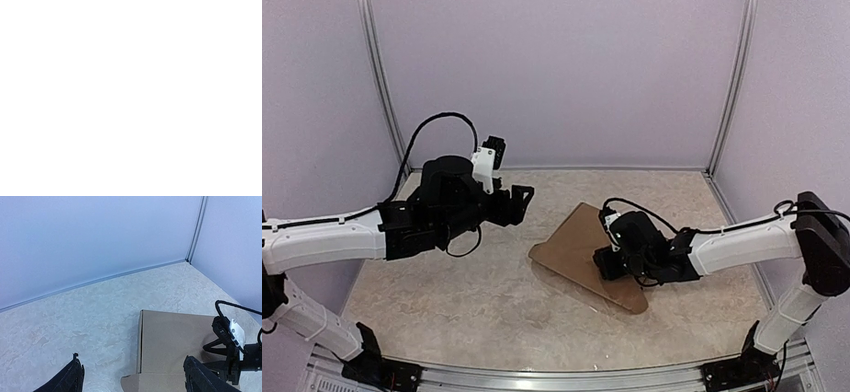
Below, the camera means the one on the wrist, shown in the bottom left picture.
Determine if the end effector, advanced 500 millimeters along its pointing direction, would still be short of the paper box @ 176,335.
A. Yes
B. No
Answer:
B.
Looking at this frame, should the TCP go left to align with the paper box @ 176,335?
A. Yes
B. No
Answer:
B.
